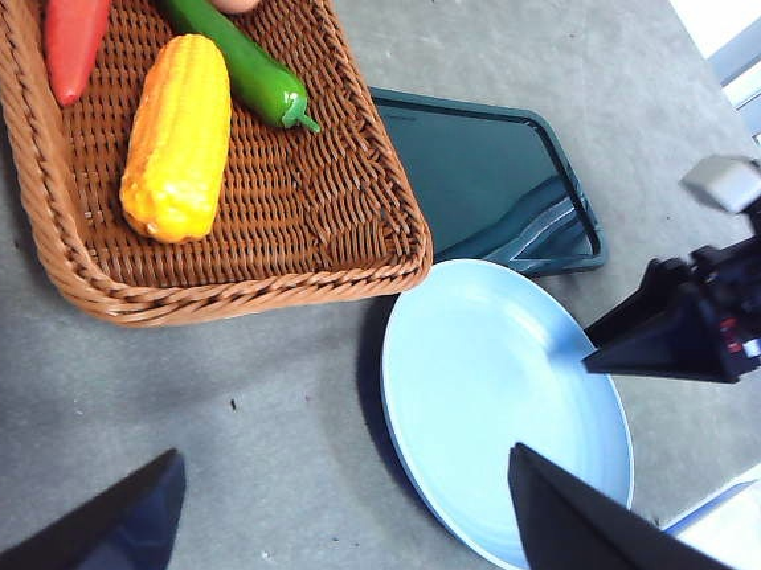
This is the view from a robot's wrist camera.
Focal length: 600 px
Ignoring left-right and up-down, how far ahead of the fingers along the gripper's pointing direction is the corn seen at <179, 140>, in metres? Approximately 0.184 m.
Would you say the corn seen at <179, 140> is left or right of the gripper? Left!
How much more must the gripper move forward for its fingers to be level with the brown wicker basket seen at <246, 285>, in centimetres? 14.3 cm more.
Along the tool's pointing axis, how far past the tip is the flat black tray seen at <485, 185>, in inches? Roughly 15.5 in ahead of the tips.
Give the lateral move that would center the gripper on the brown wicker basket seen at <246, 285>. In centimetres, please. Probably 4.5 cm left.
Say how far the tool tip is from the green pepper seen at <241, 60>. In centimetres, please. Close to 29.9 cm.
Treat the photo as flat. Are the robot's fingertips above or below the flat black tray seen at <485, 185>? The robot's fingertips appear below the flat black tray seen at <485, 185> in the photo.
